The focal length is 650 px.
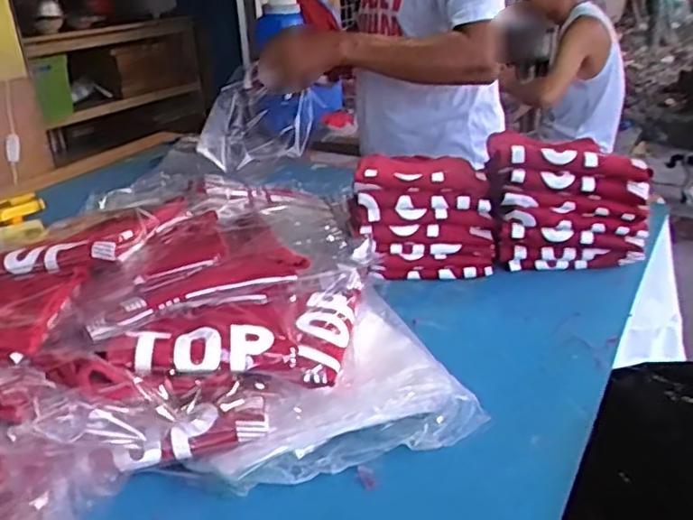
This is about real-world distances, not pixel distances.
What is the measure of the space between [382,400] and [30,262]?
1.413ft

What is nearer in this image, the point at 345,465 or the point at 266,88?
the point at 345,465

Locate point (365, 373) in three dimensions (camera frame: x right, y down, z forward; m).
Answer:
(0.021, 0.120, 0.693)

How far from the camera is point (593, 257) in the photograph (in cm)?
90.8

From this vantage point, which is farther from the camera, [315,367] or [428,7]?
[428,7]

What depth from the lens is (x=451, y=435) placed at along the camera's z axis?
616 millimetres

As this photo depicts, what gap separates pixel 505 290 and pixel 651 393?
225mm

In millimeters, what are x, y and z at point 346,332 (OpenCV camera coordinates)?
(1, 83, 745)

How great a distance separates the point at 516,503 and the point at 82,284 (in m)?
0.504

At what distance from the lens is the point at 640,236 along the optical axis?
0.887 meters

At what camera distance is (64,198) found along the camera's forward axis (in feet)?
4.492

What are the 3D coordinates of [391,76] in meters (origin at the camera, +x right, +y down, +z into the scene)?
(0.088, -0.361, 1.287)

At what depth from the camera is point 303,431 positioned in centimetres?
60.2

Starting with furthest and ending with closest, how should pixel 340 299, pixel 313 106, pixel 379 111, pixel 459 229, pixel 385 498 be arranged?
1. pixel 379 111
2. pixel 313 106
3. pixel 459 229
4. pixel 340 299
5. pixel 385 498

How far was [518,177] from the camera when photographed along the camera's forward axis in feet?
2.794

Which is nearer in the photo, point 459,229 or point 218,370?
point 218,370

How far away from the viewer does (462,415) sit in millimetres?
625

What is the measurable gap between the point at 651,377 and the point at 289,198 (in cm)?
60.1

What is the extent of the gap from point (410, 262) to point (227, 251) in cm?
27.4

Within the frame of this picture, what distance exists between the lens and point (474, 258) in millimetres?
895

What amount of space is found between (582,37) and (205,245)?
167.0 centimetres

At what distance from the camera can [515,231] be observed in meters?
0.884

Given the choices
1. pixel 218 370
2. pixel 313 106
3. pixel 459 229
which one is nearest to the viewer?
pixel 218 370
